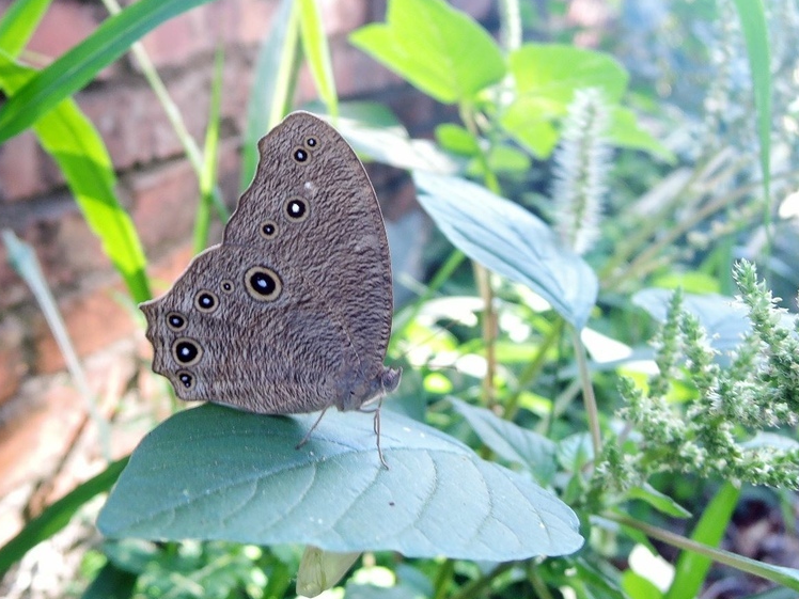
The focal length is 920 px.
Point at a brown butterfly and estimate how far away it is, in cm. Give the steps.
Location: (285, 288)
Opposite edges: (243, 407), (341, 138)
Size in pixels = sqrt((341 - 243)^2 + (407 - 138)^2) = 286 px
Actual size: about 4.2 cm
Depth = focal length * actual size / size in pixels = 920 * 4.2 / 286 = 13.5 cm
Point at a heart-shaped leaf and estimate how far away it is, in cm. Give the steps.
Location: (331, 490)
Opposite edges: (124, 471), (574, 514)
Size in pixels = sqrt((574 - 124)^2 + (514 - 471)^2) = 452 px
Actual size: about 5.0 cm
Depth = focal length * actual size / size in pixels = 920 * 5.0 / 452 = 10.2 cm
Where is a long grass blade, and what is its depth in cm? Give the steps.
Location: (58, 327)
Opposite edges: (8, 231), (112, 458)
Size in pixels = sqrt((112 - 8)^2 + (458 - 231)^2) = 250 px
Actual size: about 4.9 cm
Depth = focal length * actual size / size in pixels = 920 * 4.9 / 250 = 18.0 cm
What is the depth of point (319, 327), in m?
0.137
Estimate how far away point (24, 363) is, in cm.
22.0
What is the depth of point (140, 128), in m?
0.236
